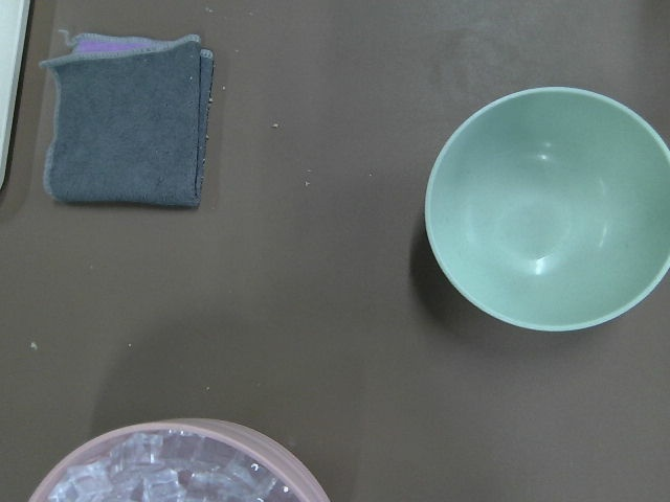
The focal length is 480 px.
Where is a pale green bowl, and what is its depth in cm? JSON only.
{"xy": [548, 196], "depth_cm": 31.6}
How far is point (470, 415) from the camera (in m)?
0.322
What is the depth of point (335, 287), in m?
0.343
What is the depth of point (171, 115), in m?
0.362
